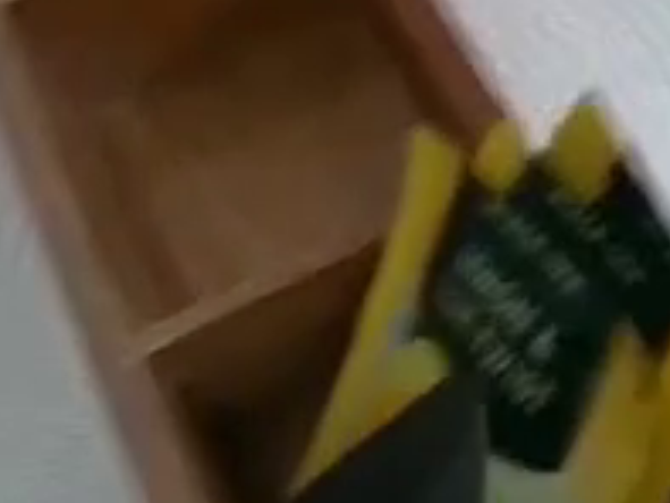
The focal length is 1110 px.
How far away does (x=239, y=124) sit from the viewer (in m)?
0.243

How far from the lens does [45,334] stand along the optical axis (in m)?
0.239

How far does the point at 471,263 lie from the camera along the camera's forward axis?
16.0 centimetres

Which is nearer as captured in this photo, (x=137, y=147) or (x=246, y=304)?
(x=246, y=304)

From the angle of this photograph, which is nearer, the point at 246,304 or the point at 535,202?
the point at 535,202

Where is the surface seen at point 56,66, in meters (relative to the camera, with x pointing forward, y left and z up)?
(0.231, 0.053, 0.036)

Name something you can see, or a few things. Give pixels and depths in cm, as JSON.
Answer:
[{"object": "green-yellow tea sachet", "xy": [542, 297], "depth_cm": 14.8}]

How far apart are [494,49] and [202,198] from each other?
0.239ft

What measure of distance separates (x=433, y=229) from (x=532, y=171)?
0.065ft

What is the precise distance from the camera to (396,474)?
83 millimetres

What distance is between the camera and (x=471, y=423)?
95mm

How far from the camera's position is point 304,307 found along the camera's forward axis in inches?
7.30

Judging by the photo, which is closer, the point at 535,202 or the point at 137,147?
the point at 535,202

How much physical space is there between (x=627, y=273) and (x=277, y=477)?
0.085m

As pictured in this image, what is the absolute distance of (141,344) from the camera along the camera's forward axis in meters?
0.181

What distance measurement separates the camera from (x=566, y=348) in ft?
0.467

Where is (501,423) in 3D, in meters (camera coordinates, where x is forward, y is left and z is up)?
(0.145, -0.022, -0.023)

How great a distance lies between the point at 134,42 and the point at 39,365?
6.7 cm
